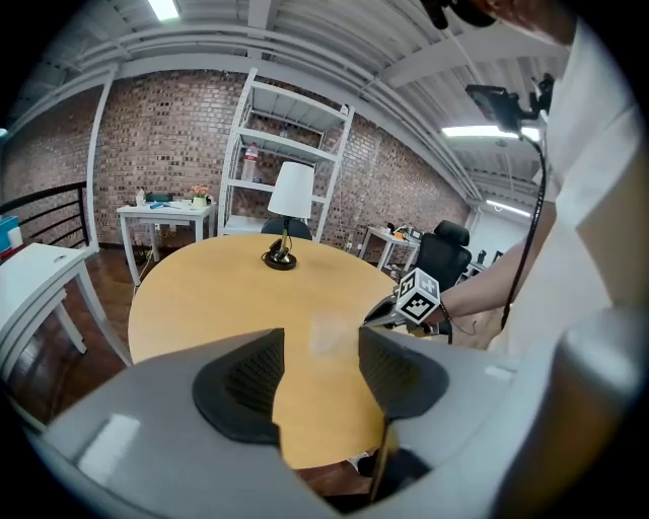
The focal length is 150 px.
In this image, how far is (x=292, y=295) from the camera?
45.5cm

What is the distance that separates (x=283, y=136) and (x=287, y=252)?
4.955ft

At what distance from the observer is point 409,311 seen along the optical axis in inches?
11.08

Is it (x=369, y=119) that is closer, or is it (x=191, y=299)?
(x=191, y=299)

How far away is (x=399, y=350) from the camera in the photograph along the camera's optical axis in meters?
0.080

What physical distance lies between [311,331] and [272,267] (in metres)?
0.307

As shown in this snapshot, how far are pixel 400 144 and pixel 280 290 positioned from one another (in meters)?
3.101

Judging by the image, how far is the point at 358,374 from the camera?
0.268 metres

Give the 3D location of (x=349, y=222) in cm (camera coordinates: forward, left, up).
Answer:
(250.4, -41.4, 60.0)

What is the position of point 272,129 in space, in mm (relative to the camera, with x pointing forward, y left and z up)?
(1444, 620, 1533)

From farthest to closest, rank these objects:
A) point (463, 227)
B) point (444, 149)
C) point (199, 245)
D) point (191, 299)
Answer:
point (444, 149)
point (463, 227)
point (199, 245)
point (191, 299)

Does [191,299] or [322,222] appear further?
[322,222]

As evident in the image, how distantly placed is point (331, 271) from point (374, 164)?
2341mm

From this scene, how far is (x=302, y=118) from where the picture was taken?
1.333 metres

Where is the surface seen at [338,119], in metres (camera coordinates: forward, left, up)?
(1.215, -0.136, 1.395)

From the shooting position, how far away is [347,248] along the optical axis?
2.715 metres

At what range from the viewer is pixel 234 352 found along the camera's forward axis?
69 mm

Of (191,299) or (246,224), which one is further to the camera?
(246,224)

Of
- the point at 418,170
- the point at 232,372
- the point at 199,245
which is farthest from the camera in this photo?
the point at 418,170

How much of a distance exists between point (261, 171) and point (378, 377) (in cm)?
207.9

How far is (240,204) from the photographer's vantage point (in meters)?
1.697

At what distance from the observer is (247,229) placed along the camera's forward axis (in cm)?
133.8

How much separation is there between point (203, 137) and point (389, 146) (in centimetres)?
269.8
